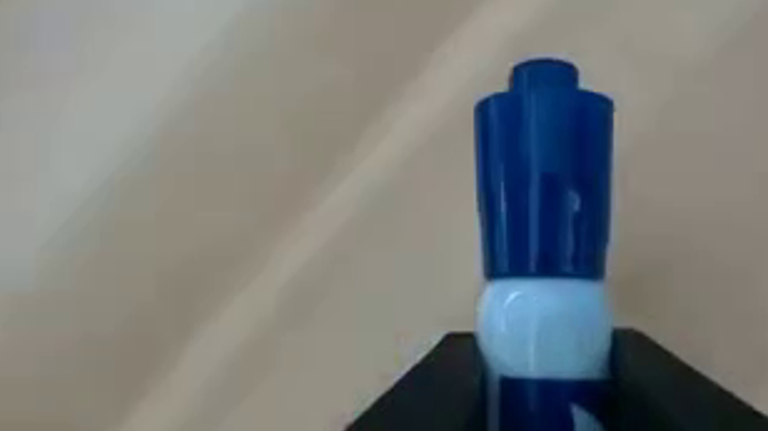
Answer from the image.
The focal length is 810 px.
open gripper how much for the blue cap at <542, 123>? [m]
0.016 m
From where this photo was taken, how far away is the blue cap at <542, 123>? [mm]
96 mm
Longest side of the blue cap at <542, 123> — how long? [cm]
2.7 cm
